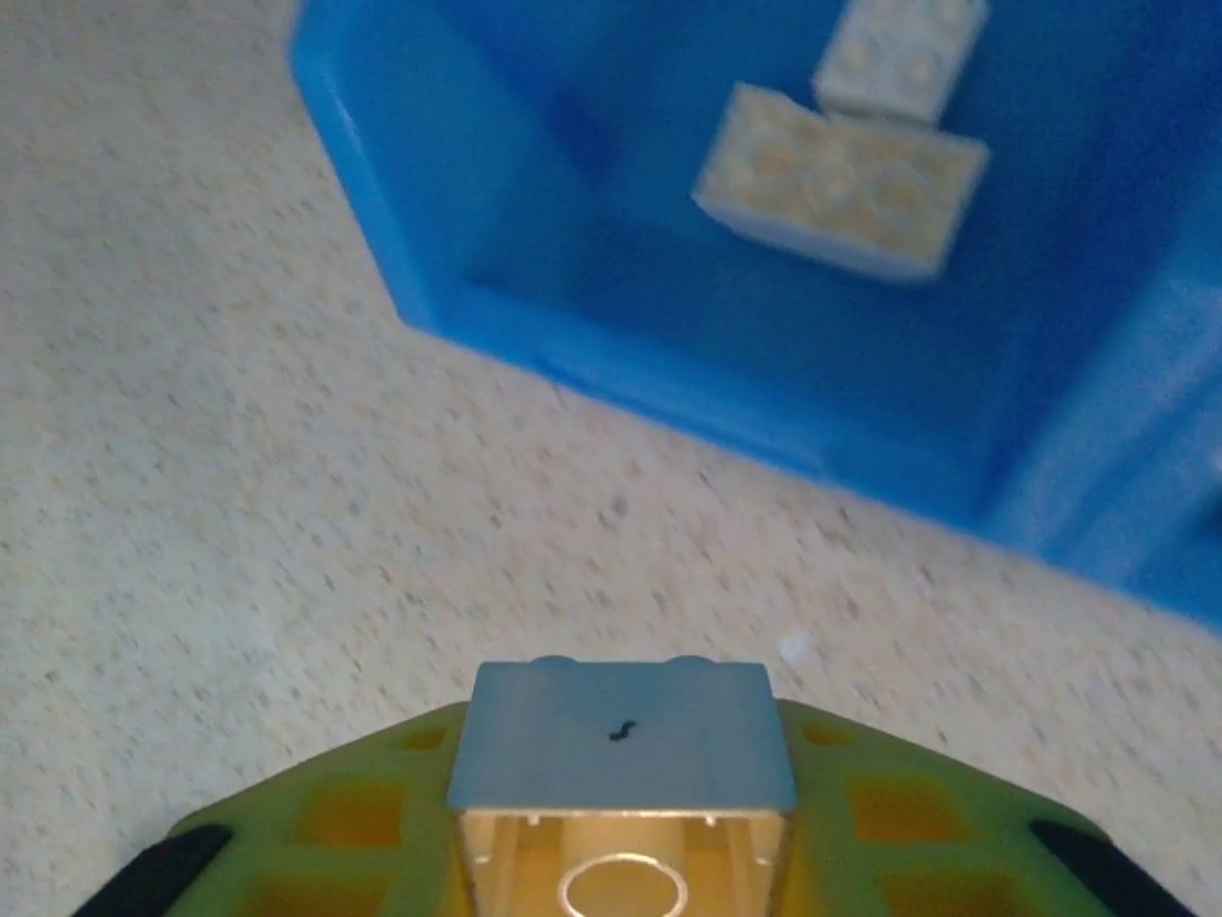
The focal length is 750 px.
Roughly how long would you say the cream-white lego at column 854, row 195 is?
Estimated 6.4 centimeters.
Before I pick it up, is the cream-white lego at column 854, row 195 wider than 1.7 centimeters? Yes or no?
yes
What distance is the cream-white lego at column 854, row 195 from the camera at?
Its depth is about 18.4 centimeters.
